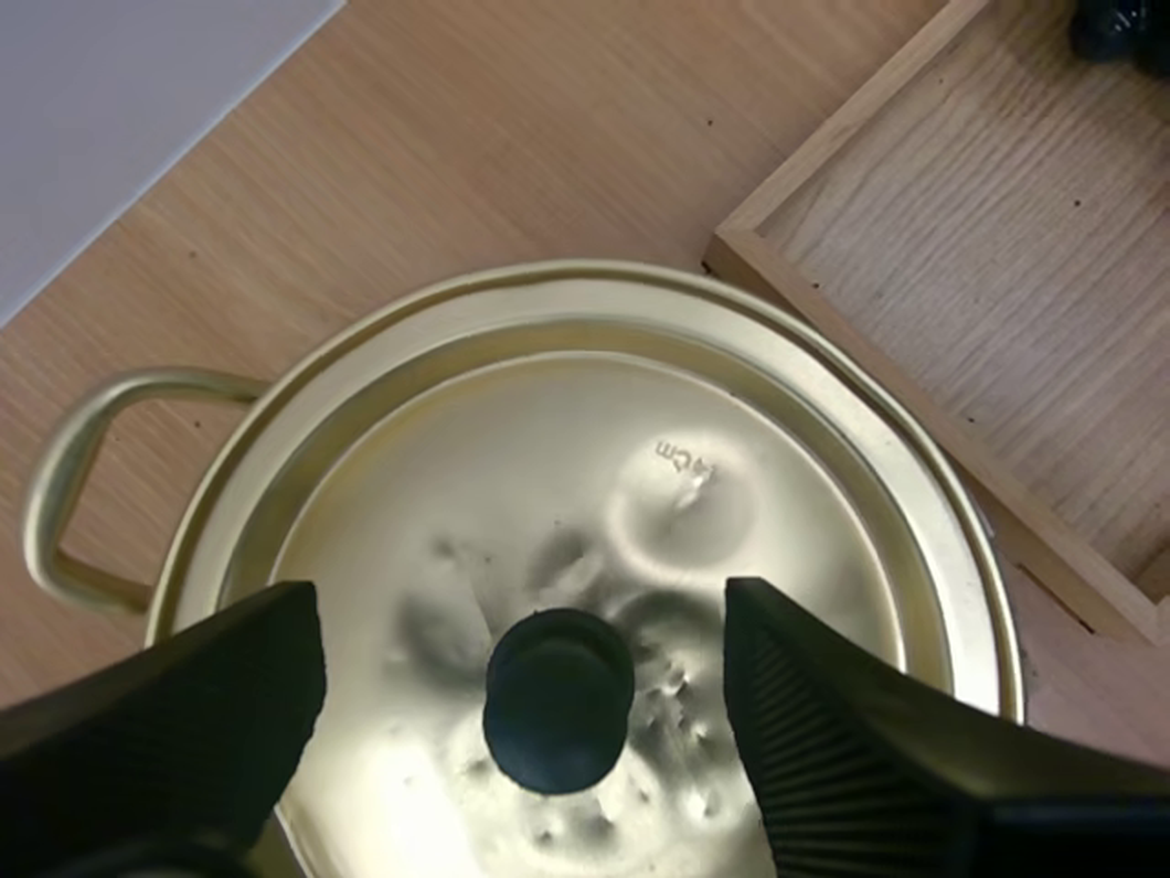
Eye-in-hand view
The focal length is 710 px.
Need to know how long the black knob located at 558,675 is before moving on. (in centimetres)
3.4 centimeters
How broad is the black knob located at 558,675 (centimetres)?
2.4 centimeters
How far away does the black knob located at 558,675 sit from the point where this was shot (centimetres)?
11.2 centimeters
